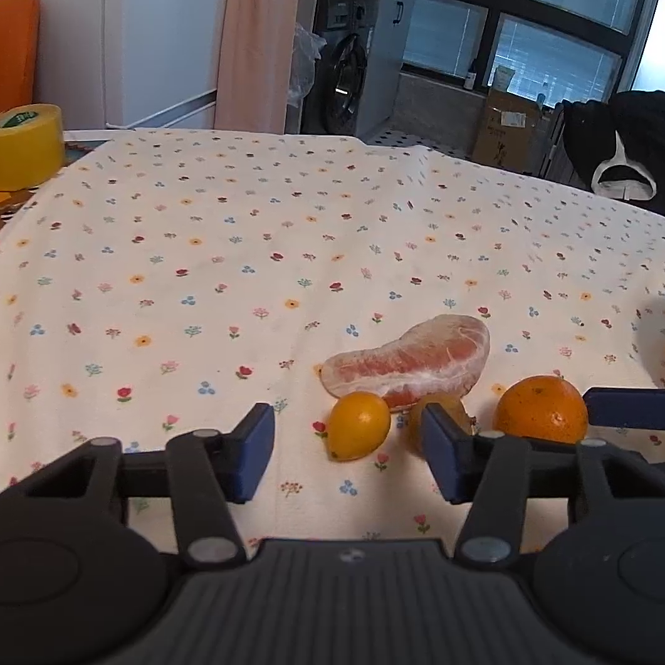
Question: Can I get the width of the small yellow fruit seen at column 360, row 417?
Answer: Approximately 2.4 centimeters.

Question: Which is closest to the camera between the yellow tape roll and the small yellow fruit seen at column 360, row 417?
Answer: The small yellow fruit is closer.

